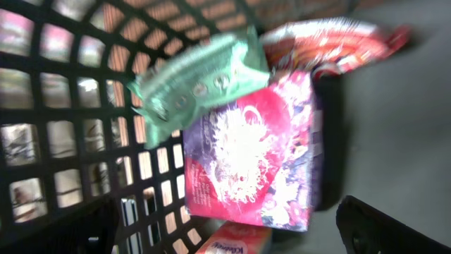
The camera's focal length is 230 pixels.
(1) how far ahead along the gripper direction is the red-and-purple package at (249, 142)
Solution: roughly 0.095 m
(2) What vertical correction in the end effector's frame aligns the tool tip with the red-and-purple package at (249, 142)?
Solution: down: 0.023 m
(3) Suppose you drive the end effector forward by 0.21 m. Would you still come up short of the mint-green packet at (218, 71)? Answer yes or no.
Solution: no
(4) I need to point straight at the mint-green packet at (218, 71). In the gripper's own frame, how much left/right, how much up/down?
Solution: left: 0.006 m, up: 0.032 m
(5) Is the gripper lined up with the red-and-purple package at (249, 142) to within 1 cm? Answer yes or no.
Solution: no
